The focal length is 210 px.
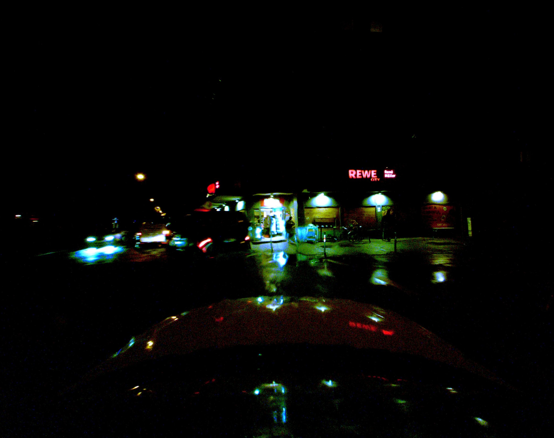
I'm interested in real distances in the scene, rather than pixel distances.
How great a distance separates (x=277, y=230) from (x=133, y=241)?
1206 centimetres

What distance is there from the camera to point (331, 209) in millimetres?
15004

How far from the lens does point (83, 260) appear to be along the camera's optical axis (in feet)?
31.5

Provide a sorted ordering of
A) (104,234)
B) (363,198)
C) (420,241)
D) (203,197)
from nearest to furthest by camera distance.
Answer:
1. (420,241)
2. (363,198)
3. (104,234)
4. (203,197)

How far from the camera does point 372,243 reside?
39.9 feet

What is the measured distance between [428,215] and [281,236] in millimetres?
11247

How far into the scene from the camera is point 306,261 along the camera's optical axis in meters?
14.6

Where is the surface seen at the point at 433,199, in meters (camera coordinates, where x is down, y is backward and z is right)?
(-1.37, -15.65, 11.55)

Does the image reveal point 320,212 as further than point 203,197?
No

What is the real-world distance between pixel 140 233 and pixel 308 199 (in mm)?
12083

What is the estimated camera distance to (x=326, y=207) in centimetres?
1495

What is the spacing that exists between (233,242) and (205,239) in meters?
0.93

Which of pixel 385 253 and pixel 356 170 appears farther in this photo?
pixel 356 170

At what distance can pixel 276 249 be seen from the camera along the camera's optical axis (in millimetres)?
11247

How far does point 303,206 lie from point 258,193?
11.5 ft

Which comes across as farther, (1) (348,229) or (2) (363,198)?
(2) (363,198)

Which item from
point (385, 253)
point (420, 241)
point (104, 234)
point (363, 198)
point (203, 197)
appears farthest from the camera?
point (203, 197)

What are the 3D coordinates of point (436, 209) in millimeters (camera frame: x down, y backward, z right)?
(-638, -15593, 11681)

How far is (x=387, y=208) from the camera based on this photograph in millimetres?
15350

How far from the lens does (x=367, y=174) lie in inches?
522

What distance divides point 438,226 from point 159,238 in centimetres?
2078

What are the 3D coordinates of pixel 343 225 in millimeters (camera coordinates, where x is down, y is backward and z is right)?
(573, -15036, 4546)

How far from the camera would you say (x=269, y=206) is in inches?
619
